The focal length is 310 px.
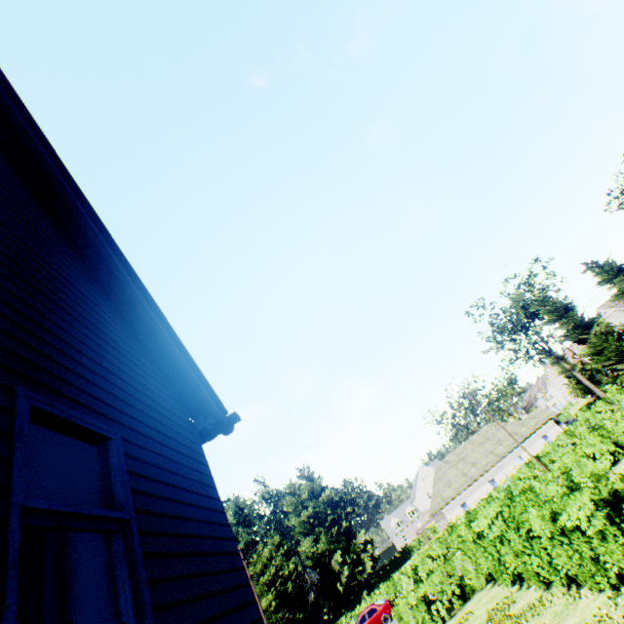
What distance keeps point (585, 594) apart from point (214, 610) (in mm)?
13056

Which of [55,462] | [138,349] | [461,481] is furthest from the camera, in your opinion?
[461,481]

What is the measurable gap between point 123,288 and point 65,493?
3.07 meters

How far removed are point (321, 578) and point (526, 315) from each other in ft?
187

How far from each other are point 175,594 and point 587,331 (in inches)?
1177

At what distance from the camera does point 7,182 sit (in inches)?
141

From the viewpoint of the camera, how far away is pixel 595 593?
941cm

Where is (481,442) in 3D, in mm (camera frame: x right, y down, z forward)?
(25449, 19582, 46938)

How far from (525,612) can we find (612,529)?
616cm

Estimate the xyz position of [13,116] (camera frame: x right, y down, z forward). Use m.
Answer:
(-3.67, -2.40, 3.83)

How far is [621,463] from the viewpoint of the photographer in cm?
1844

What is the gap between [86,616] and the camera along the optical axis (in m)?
3.61

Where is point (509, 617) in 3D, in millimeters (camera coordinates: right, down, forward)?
(7460, 11550, 11789)

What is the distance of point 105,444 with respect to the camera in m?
2.76

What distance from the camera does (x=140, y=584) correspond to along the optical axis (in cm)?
211

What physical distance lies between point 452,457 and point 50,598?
53247mm

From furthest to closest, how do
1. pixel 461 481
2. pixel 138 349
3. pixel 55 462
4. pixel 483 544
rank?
pixel 461 481
pixel 483 544
pixel 55 462
pixel 138 349

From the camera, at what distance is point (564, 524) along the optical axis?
905 cm

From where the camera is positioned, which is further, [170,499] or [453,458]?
[453,458]

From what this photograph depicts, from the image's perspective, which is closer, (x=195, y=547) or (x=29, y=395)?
(x=29, y=395)

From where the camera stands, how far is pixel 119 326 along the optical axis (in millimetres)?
4324

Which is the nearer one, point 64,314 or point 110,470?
point 110,470

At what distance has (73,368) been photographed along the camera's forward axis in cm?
277
